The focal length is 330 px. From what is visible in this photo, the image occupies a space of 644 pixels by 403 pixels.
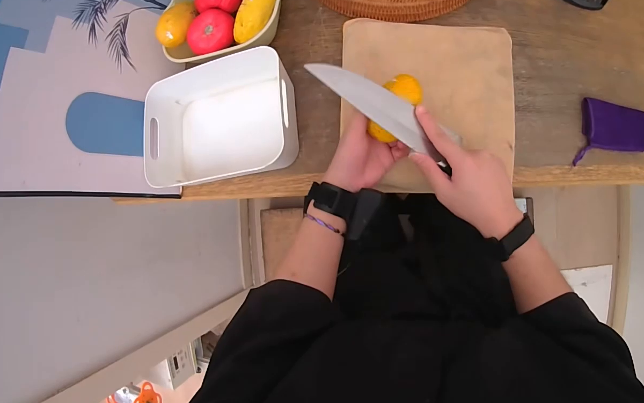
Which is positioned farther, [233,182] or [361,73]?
[233,182]

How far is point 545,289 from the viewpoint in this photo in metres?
0.304

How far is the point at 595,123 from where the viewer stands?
37.8cm

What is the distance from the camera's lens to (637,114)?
354mm

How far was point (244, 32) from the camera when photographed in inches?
16.96

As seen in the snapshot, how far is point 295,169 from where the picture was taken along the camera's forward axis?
0.519 metres

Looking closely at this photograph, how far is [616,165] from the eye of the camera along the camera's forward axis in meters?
0.390

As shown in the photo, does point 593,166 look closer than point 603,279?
Yes

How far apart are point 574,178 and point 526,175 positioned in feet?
0.301

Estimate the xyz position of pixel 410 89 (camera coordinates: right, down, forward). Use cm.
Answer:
(10.1, -13.4, 36.5)

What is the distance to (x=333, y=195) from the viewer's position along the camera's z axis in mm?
413

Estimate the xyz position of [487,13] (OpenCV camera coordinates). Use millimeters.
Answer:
(267, -326, 445)

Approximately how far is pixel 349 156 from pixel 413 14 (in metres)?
0.268

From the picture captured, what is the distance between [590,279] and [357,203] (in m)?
1.347

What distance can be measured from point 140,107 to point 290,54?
0.267m

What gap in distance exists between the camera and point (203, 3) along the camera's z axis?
0.428m

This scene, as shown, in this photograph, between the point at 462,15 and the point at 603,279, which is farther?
the point at 603,279

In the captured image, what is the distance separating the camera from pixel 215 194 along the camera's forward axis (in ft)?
1.774

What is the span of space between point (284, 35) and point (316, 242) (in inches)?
14.28

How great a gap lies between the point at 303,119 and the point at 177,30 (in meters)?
0.262

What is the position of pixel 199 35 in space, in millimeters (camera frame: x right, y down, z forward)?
(-201, -251, 441)
